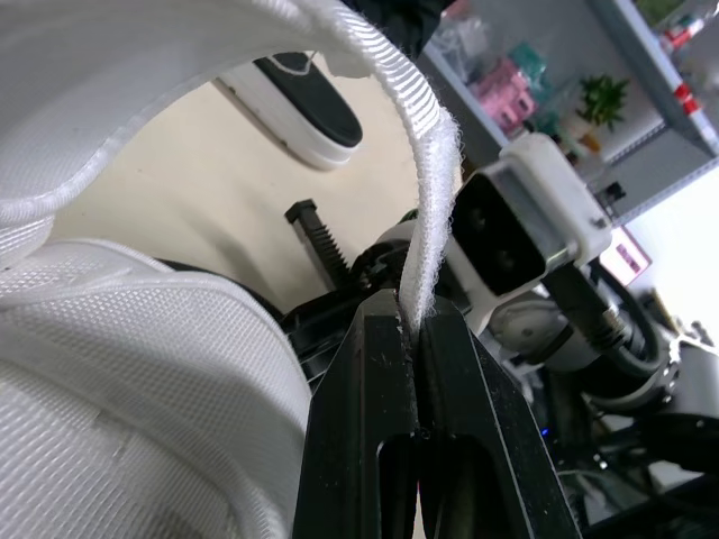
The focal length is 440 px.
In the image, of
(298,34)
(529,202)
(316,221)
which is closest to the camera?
(298,34)

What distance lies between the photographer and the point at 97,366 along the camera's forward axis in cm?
8.9

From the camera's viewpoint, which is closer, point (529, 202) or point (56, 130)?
point (56, 130)

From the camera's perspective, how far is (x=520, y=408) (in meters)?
0.06

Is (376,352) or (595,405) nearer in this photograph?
(376,352)

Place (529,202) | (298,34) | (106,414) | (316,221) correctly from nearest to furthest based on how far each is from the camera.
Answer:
(298,34), (106,414), (529,202), (316,221)

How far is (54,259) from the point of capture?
9.8cm

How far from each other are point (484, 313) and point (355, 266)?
5.9 cm

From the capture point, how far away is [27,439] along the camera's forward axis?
0.08 metres

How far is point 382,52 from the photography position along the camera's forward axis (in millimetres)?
63

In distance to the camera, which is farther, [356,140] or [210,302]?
[356,140]

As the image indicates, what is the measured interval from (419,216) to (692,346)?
31.4cm

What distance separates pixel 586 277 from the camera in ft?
0.53

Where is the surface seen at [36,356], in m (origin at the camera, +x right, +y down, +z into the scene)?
(-0.063, 0.016, 0.087)

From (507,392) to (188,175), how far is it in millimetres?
205

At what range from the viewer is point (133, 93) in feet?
0.26

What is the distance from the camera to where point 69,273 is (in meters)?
0.10

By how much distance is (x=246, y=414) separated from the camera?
0.10 meters

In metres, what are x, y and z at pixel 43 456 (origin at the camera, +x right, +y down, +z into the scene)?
(-0.057, 0.033, 0.079)

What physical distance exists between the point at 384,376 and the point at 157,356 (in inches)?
2.19

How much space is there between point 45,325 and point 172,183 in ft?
0.46

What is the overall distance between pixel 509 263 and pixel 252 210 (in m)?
0.15

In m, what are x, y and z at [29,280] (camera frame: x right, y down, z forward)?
(-0.069, 0.002, 0.093)
